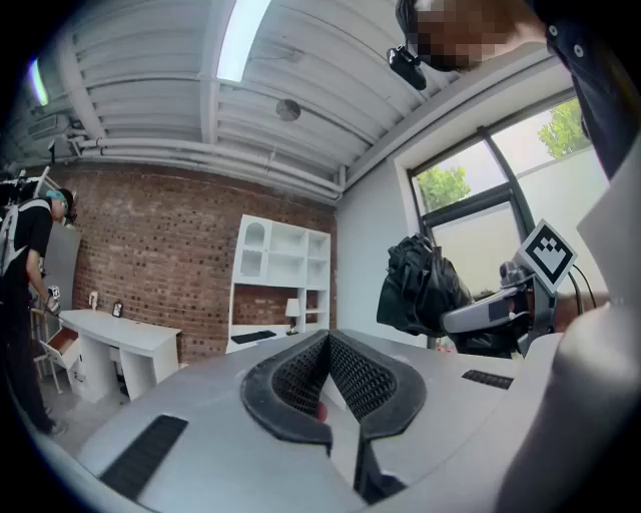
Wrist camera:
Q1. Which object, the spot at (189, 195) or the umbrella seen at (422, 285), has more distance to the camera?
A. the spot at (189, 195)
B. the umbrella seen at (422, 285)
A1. A

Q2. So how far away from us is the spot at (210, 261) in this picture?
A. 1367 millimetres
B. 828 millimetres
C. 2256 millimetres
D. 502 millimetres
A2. A

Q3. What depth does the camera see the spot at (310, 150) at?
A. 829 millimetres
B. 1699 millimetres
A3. B

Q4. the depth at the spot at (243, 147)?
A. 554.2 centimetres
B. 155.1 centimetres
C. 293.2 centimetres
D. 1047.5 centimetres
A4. B

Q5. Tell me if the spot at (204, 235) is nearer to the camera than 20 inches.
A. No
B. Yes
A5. A

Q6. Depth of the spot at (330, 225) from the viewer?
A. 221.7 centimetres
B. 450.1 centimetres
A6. A

